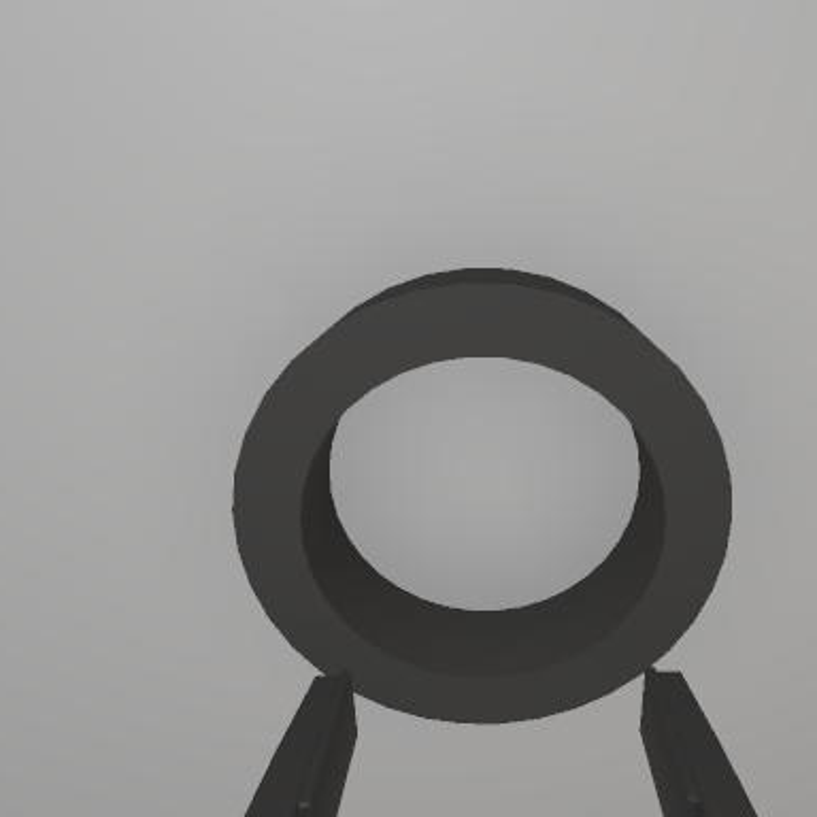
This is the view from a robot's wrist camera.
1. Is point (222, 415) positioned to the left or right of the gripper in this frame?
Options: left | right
left
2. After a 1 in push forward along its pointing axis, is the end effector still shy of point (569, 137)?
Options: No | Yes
Yes
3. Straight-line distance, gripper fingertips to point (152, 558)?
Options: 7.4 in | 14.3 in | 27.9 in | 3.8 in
3.8 in
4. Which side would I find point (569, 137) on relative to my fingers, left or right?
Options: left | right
right
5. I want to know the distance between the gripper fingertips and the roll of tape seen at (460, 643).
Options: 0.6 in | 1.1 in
1.1 in
